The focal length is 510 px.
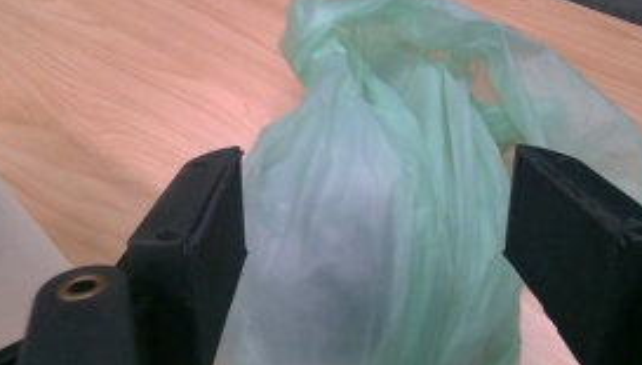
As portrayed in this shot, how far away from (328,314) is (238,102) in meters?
0.21

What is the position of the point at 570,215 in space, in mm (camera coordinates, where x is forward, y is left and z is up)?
(79, -39, -5)

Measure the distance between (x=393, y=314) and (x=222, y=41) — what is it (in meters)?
0.29

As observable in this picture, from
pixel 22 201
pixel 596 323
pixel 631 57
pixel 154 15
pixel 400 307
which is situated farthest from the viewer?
pixel 154 15

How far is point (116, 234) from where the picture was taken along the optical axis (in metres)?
0.31

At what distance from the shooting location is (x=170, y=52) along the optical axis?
1.296 ft

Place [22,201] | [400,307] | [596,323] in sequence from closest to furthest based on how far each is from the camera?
[596,323] → [400,307] → [22,201]

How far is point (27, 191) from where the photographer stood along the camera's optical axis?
1.069 feet

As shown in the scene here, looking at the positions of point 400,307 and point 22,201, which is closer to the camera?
point 400,307

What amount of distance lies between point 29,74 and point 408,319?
34.9cm

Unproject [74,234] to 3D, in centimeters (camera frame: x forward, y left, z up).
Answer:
(30.8, 14.6, -3.0)

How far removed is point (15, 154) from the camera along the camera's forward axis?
34.3cm

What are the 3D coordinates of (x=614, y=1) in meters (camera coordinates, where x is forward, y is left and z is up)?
(1.398, -0.839, 0.516)

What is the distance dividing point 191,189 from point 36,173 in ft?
0.98

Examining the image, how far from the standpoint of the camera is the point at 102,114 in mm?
361

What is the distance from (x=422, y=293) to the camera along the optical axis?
18.5cm

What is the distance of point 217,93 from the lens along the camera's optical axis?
0.37 meters

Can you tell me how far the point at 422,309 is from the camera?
0.18 m

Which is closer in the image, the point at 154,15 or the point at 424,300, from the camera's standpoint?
the point at 424,300

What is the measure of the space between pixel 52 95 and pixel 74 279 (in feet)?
1.17

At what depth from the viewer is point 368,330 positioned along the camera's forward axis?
18.5 centimetres

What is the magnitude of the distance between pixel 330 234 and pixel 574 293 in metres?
0.12

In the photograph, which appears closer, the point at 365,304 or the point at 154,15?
the point at 365,304
